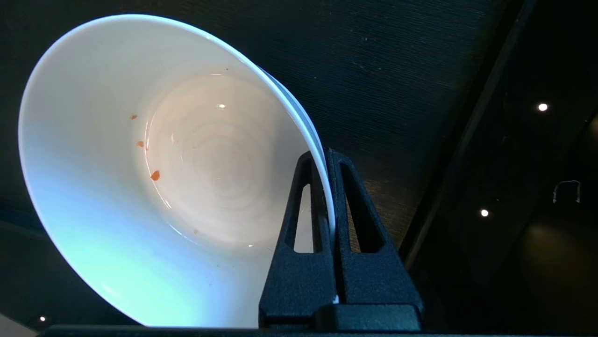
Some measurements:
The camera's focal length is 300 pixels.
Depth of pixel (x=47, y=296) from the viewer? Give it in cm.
24.4
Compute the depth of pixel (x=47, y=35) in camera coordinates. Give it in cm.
18.9
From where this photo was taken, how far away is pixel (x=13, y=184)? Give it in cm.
21.8
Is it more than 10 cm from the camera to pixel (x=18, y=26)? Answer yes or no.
Yes
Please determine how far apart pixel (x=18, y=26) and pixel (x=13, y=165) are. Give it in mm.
94
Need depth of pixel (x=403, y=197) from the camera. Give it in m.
0.179
